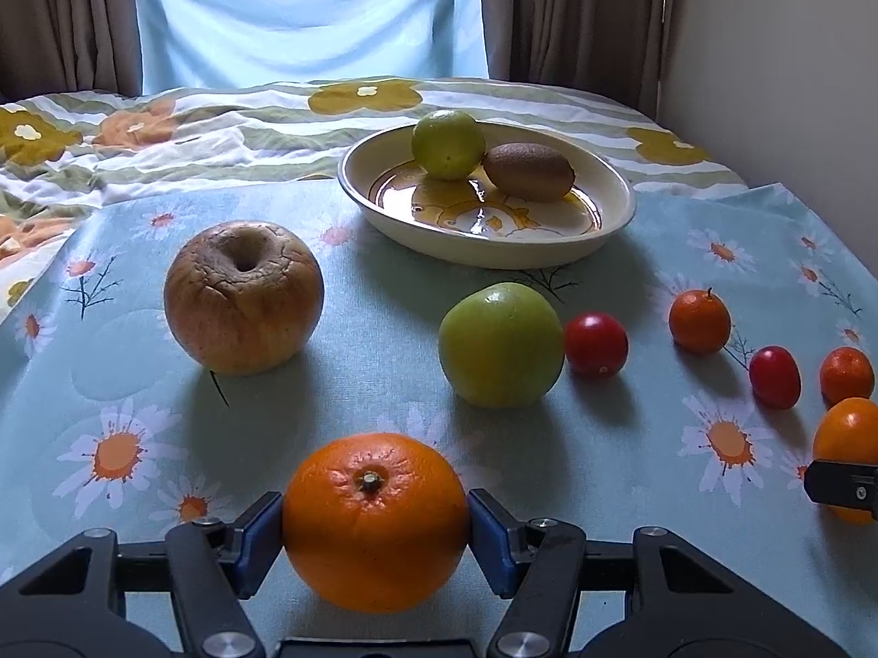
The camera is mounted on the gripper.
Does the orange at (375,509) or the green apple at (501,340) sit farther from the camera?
the green apple

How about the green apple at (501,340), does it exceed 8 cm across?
nope

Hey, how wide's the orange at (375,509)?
5.1 cm

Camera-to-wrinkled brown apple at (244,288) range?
19.3 cm

